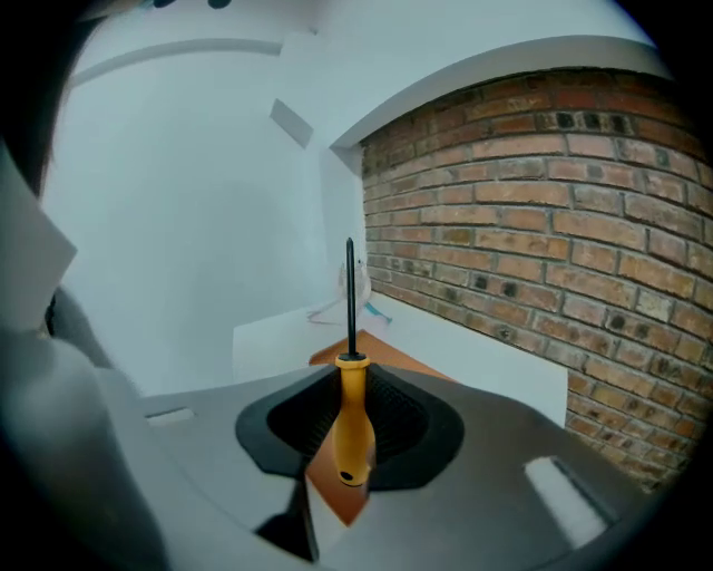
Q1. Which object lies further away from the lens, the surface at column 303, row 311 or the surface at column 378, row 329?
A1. surface at column 303, row 311

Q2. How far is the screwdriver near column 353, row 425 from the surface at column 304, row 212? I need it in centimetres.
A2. 74.5

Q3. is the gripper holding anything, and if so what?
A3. yes, a screwdriver

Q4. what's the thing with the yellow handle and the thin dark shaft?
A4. a screwdriver

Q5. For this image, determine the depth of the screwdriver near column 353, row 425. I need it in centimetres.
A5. 9.5

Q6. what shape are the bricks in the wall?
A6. rectangular

